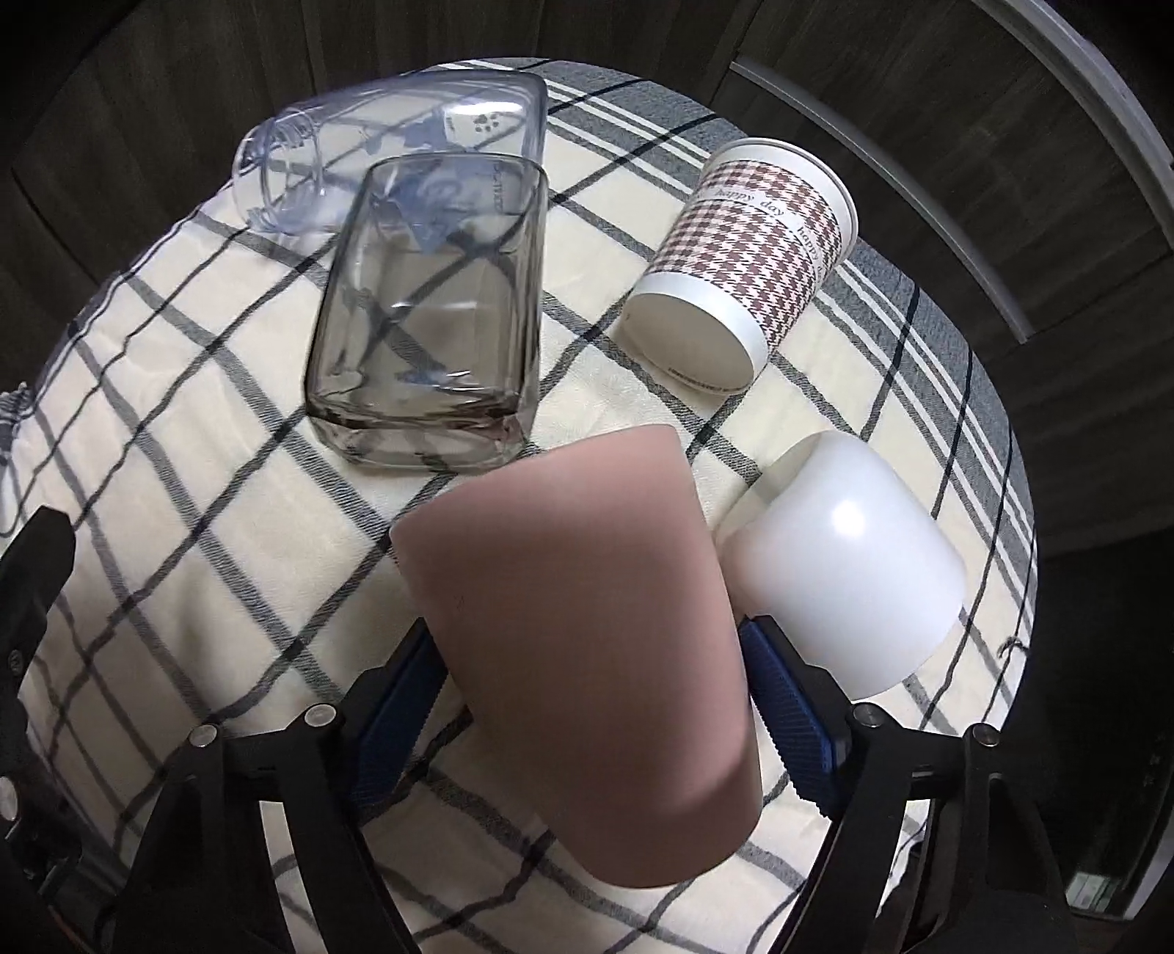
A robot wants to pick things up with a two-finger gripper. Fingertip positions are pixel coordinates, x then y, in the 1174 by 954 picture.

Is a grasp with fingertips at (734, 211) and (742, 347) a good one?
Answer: No

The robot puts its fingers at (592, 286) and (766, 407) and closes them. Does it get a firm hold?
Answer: No

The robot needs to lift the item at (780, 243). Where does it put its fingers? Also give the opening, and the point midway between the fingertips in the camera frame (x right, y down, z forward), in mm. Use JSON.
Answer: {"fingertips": [[651, 202], [831, 323]], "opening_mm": 82, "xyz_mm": [56, -92, 144]}

